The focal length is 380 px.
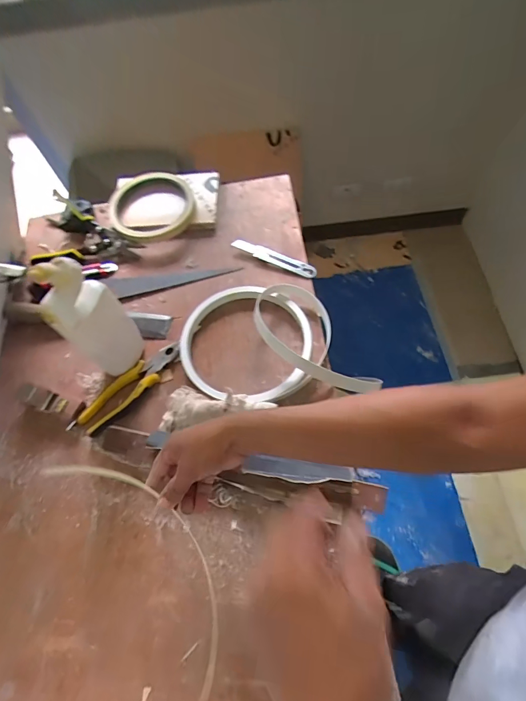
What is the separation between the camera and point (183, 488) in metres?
0.448

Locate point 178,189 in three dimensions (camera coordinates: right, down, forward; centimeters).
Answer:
(-18.8, -35.7, 84.9)

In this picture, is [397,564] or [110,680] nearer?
[110,680]

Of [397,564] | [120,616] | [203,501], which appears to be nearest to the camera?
[203,501]

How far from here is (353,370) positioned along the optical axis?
4.873 feet

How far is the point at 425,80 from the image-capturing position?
572 millimetres

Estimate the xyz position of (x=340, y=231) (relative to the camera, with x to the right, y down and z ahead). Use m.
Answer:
(0.345, -0.528, 1.704)

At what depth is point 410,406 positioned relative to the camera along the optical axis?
0.372m

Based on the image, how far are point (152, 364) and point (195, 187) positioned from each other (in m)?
0.435

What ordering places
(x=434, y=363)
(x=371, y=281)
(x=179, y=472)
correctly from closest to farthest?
(x=179, y=472)
(x=434, y=363)
(x=371, y=281)

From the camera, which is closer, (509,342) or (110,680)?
(110,680)

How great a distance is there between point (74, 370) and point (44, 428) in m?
0.110

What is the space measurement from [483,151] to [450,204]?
2.396 ft

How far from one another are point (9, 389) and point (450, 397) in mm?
712

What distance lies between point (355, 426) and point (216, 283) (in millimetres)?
484

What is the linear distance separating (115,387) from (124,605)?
32.4 centimetres

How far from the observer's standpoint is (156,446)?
0.578m

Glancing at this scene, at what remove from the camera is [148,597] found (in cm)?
54.0

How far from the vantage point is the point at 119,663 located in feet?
1.685

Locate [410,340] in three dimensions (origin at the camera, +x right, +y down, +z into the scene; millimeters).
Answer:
(582, -40, 1513)

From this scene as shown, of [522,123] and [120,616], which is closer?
[120,616]

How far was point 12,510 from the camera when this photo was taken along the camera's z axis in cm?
59.9

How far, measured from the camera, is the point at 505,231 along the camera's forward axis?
1213mm
